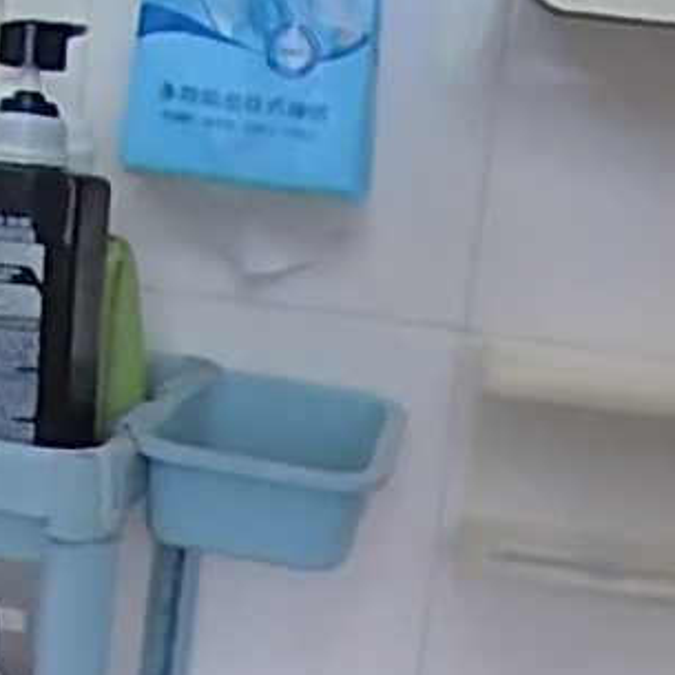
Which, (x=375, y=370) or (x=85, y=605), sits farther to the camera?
(x=375, y=370)

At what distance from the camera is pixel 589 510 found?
2.627ft

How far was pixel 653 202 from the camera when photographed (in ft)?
2.71

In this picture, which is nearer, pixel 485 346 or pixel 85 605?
pixel 85 605

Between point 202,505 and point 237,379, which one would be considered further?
point 237,379

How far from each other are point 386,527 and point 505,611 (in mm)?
137

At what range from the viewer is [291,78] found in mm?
723

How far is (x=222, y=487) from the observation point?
2.073ft

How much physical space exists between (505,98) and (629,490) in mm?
251

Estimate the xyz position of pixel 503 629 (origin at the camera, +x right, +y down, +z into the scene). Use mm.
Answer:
(100, 176, 790)

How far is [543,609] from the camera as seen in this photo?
2.593 ft

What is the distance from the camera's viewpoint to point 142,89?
0.73m

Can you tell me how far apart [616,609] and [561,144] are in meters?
0.29

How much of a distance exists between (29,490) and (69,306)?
8.9 centimetres

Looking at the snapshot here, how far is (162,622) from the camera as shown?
0.85 m

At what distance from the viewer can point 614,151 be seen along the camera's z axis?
0.82 m

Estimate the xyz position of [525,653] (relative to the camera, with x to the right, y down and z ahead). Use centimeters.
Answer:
(11.5, 19.3, 79.7)

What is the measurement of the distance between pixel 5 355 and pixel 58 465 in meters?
0.06

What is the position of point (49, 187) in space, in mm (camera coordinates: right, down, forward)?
(-133, -69, 626)

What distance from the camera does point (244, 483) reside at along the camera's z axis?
0.62 m

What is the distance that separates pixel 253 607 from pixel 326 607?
5.5 cm
